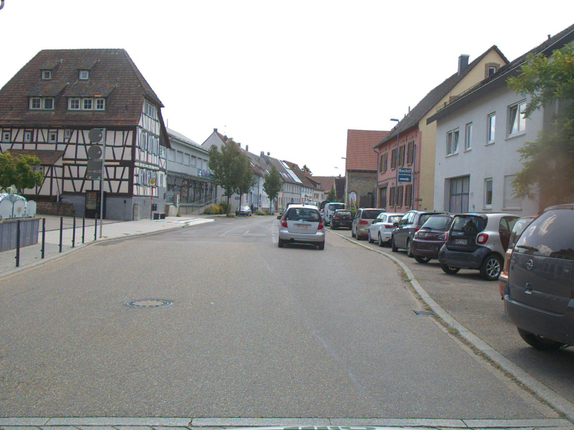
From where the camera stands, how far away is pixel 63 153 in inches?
1677

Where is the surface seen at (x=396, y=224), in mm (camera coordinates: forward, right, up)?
(21693, 4130, -359)

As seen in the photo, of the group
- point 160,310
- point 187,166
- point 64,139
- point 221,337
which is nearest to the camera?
point 221,337

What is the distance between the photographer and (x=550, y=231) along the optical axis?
5.94m

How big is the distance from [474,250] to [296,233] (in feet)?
27.5

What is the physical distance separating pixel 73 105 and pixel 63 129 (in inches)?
77.6

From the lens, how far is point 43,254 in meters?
16.5

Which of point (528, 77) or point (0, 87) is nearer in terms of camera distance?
point (528, 77)

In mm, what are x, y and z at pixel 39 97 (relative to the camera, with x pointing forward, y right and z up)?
(43634, -18519, 8365)

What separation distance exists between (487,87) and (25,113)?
34074 mm

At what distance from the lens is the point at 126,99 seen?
43.1m

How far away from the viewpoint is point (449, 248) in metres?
14.6

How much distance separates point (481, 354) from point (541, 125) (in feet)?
58.7

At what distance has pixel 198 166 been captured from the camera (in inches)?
2996

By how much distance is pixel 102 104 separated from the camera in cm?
4759

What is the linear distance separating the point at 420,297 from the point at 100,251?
11.4m

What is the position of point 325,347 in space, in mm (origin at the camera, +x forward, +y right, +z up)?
(6571, 433, -1430)

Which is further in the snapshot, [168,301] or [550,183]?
[550,183]

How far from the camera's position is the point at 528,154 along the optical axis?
19.6 metres

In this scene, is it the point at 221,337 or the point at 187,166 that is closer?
the point at 221,337

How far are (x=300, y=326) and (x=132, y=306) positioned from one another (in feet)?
9.08

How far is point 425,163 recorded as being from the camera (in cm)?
4131

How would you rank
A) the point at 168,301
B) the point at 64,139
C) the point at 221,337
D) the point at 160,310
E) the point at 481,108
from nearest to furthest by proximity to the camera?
1. the point at 221,337
2. the point at 160,310
3. the point at 168,301
4. the point at 481,108
5. the point at 64,139
